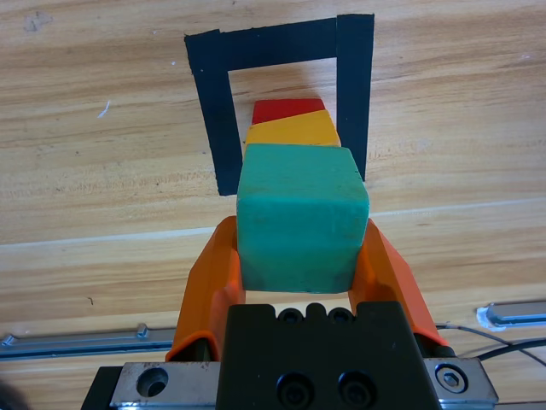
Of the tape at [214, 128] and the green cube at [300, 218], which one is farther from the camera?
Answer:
The tape.
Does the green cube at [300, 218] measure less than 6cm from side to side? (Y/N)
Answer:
Y.
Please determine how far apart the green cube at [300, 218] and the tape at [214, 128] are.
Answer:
5.1in.
